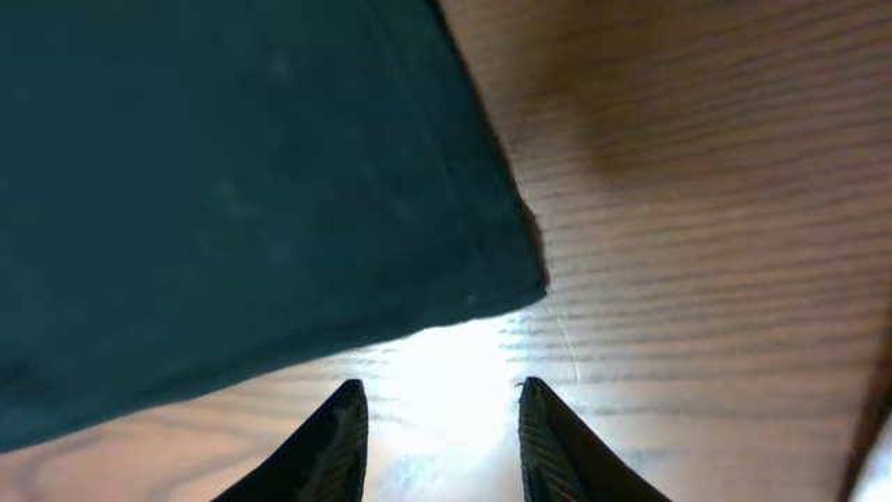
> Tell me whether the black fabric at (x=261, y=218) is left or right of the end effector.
That's left.
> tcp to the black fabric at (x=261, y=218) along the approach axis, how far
Roughly 8.2 cm ahead of the tips.
